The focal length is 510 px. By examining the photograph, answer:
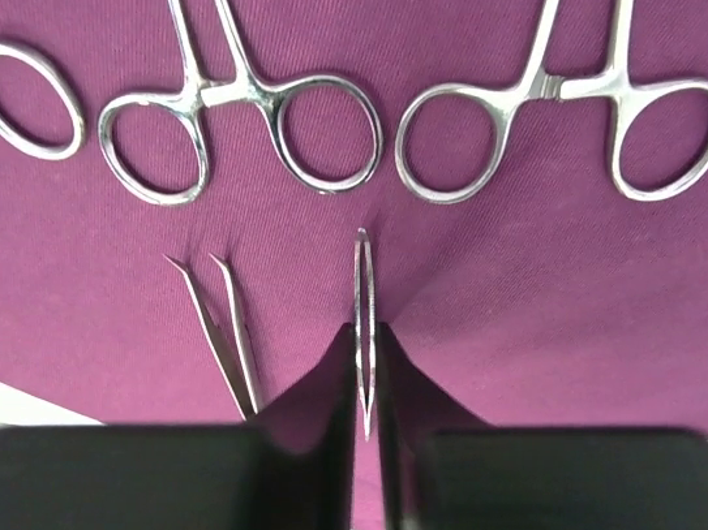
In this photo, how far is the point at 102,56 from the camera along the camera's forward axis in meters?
0.101

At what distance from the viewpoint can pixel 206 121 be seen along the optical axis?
0.110 meters

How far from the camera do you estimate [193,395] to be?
0.585 feet

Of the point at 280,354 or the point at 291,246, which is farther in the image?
the point at 280,354

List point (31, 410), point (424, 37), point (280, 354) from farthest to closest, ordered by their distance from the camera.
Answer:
1. point (31, 410)
2. point (280, 354)
3. point (424, 37)

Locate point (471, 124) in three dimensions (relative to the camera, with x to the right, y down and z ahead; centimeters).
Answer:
(2.5, -3.0, 10.6)

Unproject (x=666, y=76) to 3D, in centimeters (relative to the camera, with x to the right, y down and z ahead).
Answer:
(6.2, -3.8, 9.7)

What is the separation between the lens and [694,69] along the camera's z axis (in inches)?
3.77

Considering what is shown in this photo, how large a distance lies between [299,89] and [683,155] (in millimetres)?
85

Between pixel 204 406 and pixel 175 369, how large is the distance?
22 millimetres

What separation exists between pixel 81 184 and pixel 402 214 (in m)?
0.078

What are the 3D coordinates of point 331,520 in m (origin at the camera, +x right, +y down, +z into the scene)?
(-0.003, 0.030, 0.059)

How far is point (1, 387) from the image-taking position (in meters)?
0.184

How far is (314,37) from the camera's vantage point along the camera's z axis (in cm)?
9.7

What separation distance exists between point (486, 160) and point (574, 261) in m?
0.040

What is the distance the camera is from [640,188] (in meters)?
0.114

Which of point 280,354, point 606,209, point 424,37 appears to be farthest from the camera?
point 280,354

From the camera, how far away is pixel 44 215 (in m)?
0.129

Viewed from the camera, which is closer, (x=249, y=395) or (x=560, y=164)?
(x=560, y=164)

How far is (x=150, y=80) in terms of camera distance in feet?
0.342

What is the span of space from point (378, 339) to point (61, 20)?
0.315 ft

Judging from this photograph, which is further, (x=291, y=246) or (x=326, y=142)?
(x=291, y=246)

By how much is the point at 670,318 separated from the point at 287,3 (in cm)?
13.1
